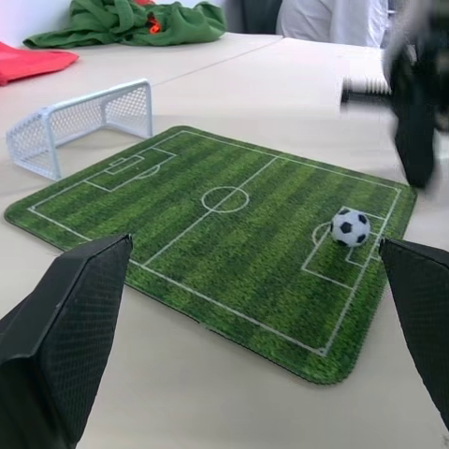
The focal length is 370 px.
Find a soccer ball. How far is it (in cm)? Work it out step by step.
Pixel: (349, 226)
Opposite edges: (330, 223), (370, 232)
Size in pixels = √((370 - 330)² + (232 - 223)²) = 41 px
Physical size ≈ 2.3 cm
Depth = focal length × physical size / size in pixels = 370 × 2.3 / 41 = 20.8 cm
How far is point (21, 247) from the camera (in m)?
0.220
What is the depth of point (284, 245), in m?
0.224
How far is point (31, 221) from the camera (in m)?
0.238
